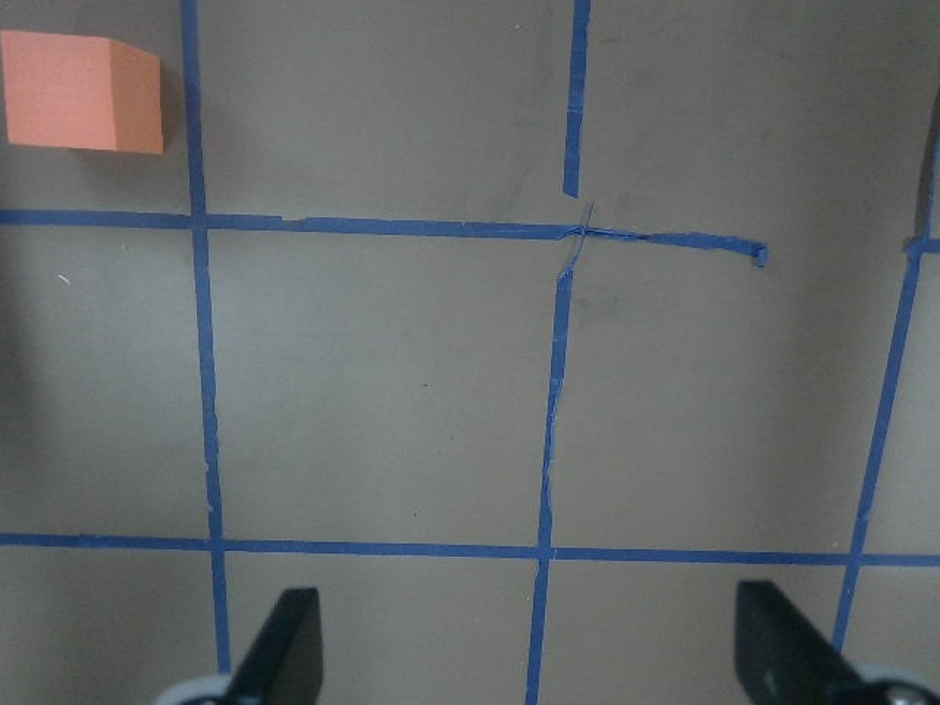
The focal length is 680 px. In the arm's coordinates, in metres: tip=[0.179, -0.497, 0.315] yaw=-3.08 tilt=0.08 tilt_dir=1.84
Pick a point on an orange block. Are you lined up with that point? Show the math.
Orange block: pixel (80, 91)
Spot straight below the gripper: (485, 353)
Error right in the picture ≈ -0.220 m
Error up in the picture ≈ 0.166 m
Picture right, in the arm's axes = (cos(yaw), sin(yaw)) = (cos(-3.08), sin(-3.08)) = (-0.998, -0.062)
Picture up, in the arm's axes = (-sin(yaw), cos(yaw)) = (0.062, -0.998)
Move = error right × picture right + error up × picture up = -0.220 × (-0.998, -0.062) + 0.166 × (0.062, -0.998) = (0.230, -0.152) m
New position = tip + move = (0.179, -0.497) + (0.230, -0.152) = (0.409, -0.649) m
Distance to move = √(0.230² + (-0.152)²) = 0.276 m
Lined up (within 0.02 m)? 0.276 ≥ 0.02, so no
